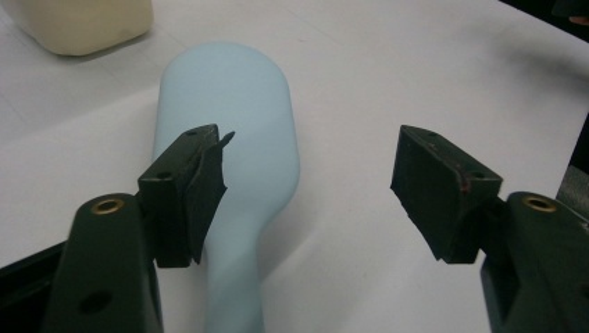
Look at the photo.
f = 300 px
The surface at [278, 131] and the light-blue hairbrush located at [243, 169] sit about 1 inch from each other.
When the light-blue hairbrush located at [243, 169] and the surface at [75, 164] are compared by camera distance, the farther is the surface at [75, 164].
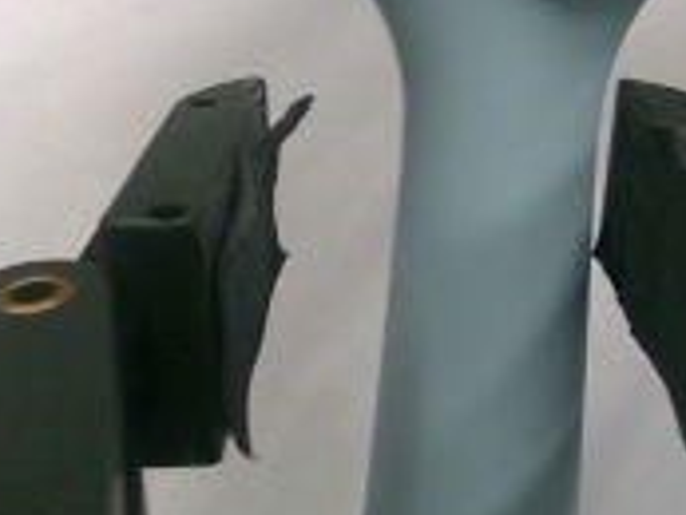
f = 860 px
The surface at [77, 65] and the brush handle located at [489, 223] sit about 6 inches from each other.
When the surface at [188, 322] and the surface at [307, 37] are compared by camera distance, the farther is the surface at [307, 37].
